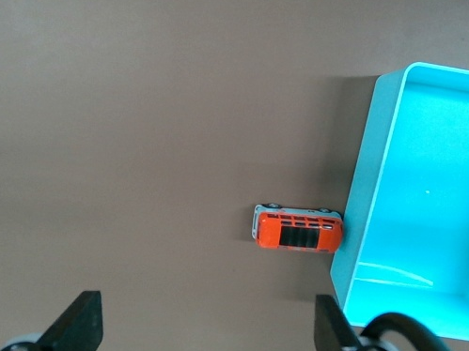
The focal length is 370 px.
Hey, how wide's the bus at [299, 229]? roughly 0.057 m
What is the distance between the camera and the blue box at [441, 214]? roughly 0.526 m
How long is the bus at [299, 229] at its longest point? roughly 0.120 m
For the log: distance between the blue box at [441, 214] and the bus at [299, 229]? roughly 0.224 m
